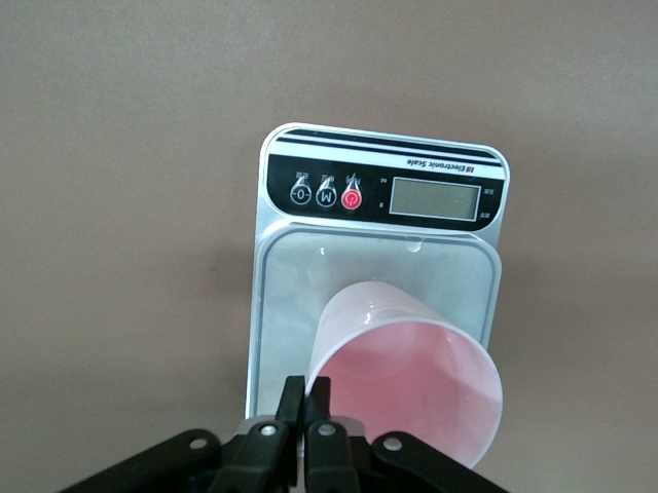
Taking 50 centimeters as the threshold, is the scale seen at (298, 272) beyond it from the camera? True or false? False.
In three-dimensional space, how far apart are the spot at (348, 230) and the spot at (238, 45)? Use a full sentence. The actual distance between the spot at (348, 230) and the spot at (238, 45) is close to 12.0 centimeters.
For this photo, is the spot at (479, 437) or the cup seen at (411, 385) closer to the camera? Use a full sentence. When the spot at (479, 437) and the cup seen at (411, 385) are compared by distance to the camera, the closer is the spot at (479, 437).
Are the camera and the spot at (207, 47) separated by more than 52 centimeters? True or false? False.
depth from camera for the spot at (238, 45)
Use a full sentence. Along the camera's viewing axis, the spot at (238, 45) is 22.1 centimeters out.
